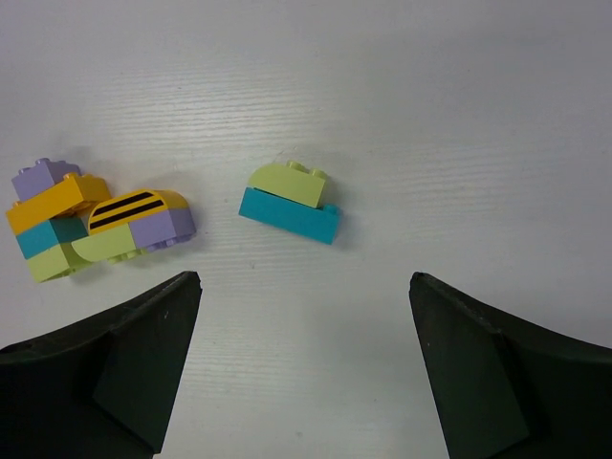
**Question:** teleop here, will the teal brick @ (54, 231) fit between the pads at 33 mm open? Yes or no?
**Answer:** yes

